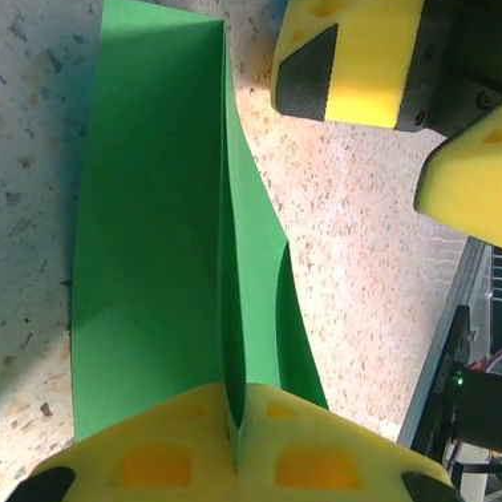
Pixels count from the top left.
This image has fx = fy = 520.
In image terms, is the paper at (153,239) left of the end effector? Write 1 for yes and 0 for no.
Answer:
1
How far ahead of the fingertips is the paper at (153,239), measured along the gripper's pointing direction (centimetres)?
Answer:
3.5 cm
